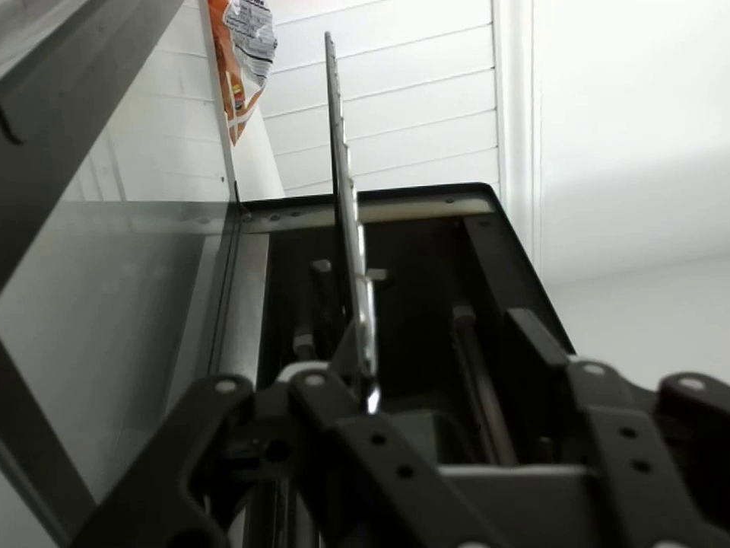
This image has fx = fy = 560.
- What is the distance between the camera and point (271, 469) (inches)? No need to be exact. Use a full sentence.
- In camera coordinates, point (271, 469) has a depth of 5 in.
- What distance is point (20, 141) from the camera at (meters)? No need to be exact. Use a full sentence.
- The depth of point (20, 141) is 0.11 m.
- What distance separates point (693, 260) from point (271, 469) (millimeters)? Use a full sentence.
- Between point (693, 260) and point (271, 469), the distance is 1472 mm.
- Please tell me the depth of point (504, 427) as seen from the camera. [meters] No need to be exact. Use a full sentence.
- The estimated depth of point (504, 427) from the camera is 0.37 m.
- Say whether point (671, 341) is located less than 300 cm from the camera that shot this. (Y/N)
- Y
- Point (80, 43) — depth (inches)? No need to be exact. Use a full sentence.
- The range from the camera to point (80, 43) is 5 in.
